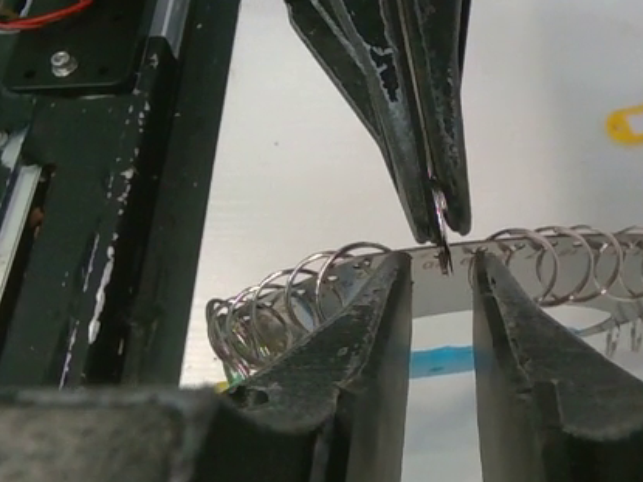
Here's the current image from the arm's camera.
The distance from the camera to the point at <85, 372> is 0.319 meters.
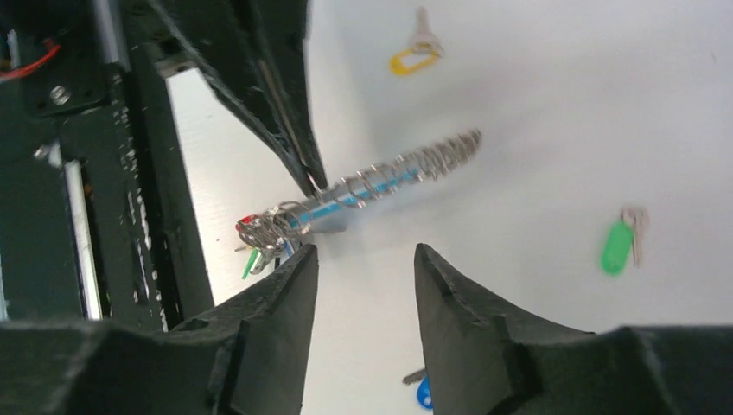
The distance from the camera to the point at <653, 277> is 0.322 meters.
